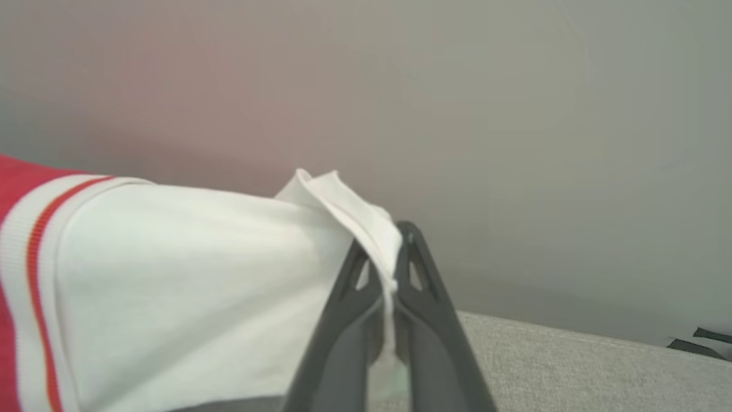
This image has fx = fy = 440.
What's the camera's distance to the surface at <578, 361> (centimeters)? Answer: 23.9 centimeters
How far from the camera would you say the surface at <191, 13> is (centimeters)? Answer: 32.3 centimeters
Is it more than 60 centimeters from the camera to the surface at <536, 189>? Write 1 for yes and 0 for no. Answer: 0
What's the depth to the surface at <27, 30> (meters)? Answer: 0.361 meters
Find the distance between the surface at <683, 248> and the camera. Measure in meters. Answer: 0.385 meters
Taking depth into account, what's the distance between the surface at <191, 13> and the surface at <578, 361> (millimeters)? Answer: 348 millimeters
